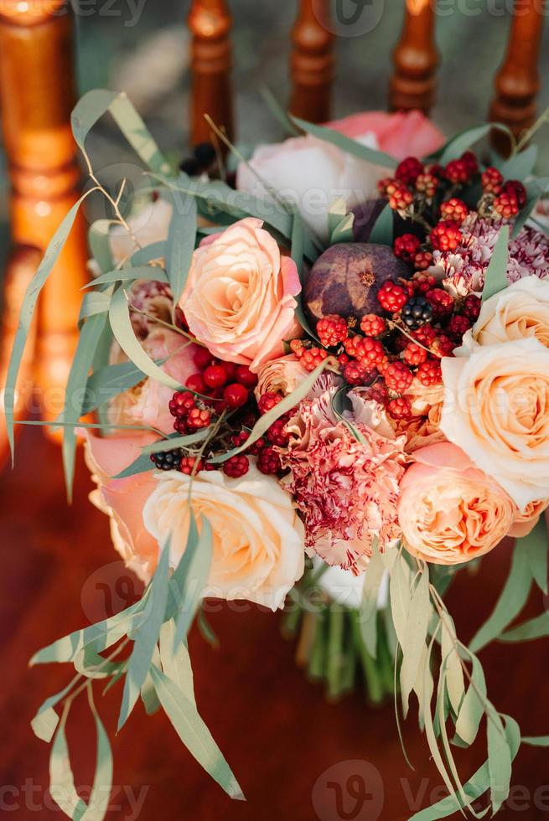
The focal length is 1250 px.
(1) Estimate the distance from the camera to the carnation seen at (343, 483).
[A] 49.0 centimetres
[B] 156.0 centimetres
[C] 87.4 centimetres
[D] 27.4 centimetres
Solution: A
(2) depth from camera for the fig seen at (350, 279)
[A] 24.2 centimetres
[B] 51.2 centimetres
Solution: B
(3) Report the point-to-point distance between the fig seen at (350, 279) and the cream rose seen at (235, 532).
[A] 11.3 centimetres
[B] 5.5 centimetres
Solution: A
(4) Relative to the camera, is the green leaf seen at (146, 636) farther off than the garden rose seen at (332, 165)?
[A] Yes
[B] No
Solution: B
(5) Range to the cream rose seen at (235, 532)?
[A] 21.2 centimetres
[B] 49.6 centimetres
[C] 32.4 centimetres
Solution: B
(6) which of pixel (70, 572) and the pink rose seen at (241, 296) does the camera see from farther away
[A] pixel (70, 572)
[B] the pink rose seen at (241, 296)
Solution: A
(7) How distant is the pink rose seen at (241, 296) from the carnation seen at (343, 483)?
[A] 28.2 centimetres
[B] 15.7 centimetres
[C] 8.7 centimetres
Solution: C
(8) Depth to pixel (326, 369), please.
[A] 26.3 centimetres
[B] 13.6 centimetres
[C] 50.9 centimetres
Solution: C
